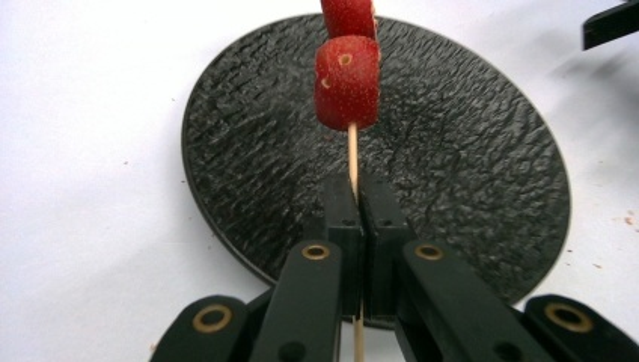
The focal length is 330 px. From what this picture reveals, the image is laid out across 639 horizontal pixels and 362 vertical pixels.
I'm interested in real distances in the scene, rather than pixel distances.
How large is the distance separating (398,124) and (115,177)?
0.522 feet

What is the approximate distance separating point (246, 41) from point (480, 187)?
16.1cm

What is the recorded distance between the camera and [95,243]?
14.5 centimetres

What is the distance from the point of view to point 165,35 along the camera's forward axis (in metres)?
0.227

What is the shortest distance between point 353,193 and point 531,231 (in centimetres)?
11.5

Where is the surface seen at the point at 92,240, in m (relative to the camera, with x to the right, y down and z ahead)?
(-0.102, 0.027, 0.146)

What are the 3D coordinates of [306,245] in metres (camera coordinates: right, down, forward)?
(-0.003, 0.015, 0.074)

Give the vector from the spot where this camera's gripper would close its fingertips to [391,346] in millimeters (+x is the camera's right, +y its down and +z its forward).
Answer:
(19, 61, 21)

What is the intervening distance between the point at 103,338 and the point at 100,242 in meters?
0.042

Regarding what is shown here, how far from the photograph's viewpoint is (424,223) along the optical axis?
0.162 m

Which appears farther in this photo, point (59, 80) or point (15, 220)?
point (59, 80)

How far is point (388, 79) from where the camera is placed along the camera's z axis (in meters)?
0.217

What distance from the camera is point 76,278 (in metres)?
0.137

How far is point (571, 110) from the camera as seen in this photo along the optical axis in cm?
24.4

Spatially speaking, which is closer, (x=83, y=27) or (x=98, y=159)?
(x=98, y=159)

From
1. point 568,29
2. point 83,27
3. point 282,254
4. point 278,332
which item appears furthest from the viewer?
point 568,29

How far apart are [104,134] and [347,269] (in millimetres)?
164

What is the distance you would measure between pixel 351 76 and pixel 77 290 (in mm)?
139

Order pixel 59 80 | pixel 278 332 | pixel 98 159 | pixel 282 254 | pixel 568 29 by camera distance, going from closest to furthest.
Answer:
1. pixel 278 332
2. pixel 282 254
3. pixel 98 159
4. pixel 59 80
5. pixel 568 29

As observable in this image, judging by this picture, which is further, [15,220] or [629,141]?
[629,141]

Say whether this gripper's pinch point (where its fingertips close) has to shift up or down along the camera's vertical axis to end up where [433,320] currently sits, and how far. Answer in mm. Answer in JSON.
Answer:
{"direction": "down", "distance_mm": 18}

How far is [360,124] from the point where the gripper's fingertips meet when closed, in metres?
0.026

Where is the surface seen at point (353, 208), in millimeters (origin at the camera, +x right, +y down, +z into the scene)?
(9, 8, 87)

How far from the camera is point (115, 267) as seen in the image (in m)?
0.141

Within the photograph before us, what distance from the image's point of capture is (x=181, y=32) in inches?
9.11

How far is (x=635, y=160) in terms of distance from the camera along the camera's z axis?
22.4 cm

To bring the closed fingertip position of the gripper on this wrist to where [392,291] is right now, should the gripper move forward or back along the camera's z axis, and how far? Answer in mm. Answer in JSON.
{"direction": "back", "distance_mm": 34}
